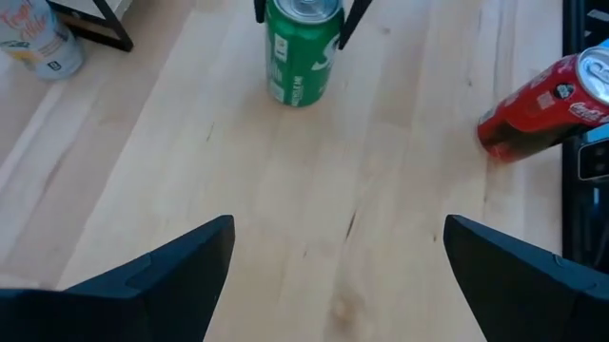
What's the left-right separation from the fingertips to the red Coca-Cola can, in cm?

right: 19.9 cm

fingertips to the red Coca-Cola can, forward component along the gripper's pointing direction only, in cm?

16.4 cm

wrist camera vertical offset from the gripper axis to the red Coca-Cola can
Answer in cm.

up: 2.1 cm

